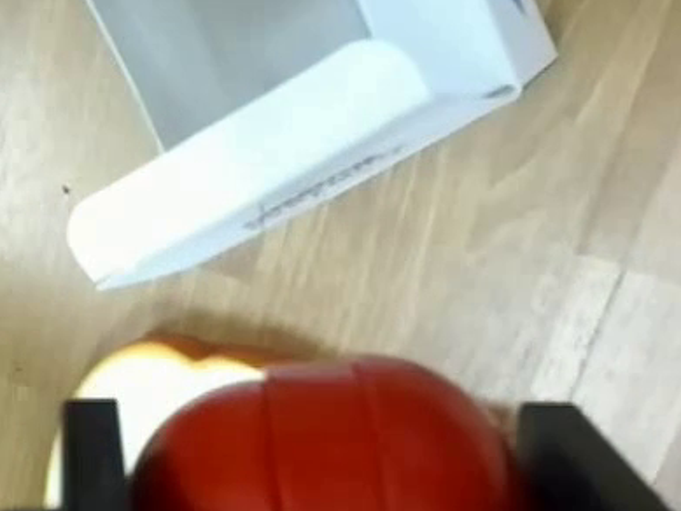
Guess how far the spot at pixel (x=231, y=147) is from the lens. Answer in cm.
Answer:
21.6 cm
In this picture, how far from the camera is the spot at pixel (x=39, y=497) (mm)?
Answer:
407 mm
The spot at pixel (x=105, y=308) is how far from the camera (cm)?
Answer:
38.6 cm
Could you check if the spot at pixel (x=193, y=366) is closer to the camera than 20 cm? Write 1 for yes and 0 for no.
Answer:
0
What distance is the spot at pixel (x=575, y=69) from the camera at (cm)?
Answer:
34.1 cm
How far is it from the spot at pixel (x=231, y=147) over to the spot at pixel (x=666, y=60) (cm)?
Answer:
15.6 cm
